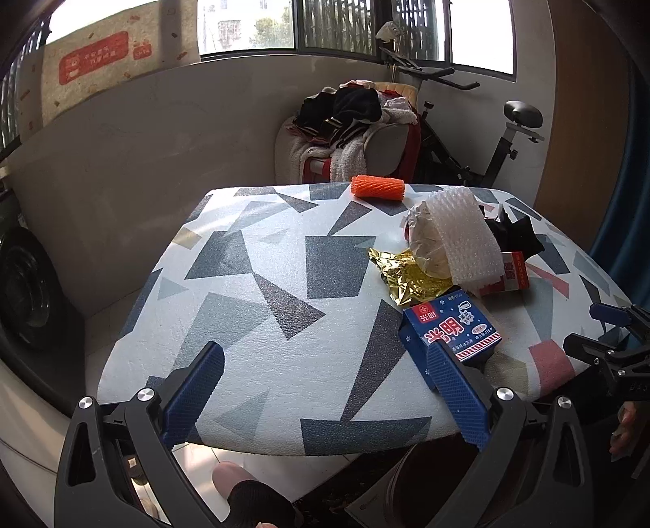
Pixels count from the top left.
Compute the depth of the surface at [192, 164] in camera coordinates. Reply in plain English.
The surface at [192, 164] sits 0.970 metres from the camera.
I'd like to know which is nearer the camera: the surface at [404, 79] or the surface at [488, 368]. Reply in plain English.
Of the surface at [404, 79] and the surface at [488, 368], the camera is closer to the surface at [488, 368].
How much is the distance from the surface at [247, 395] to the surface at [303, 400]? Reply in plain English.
A straight line from the surface at [247, 395] to the surface at [303, 400] would be 0.055 metres long.
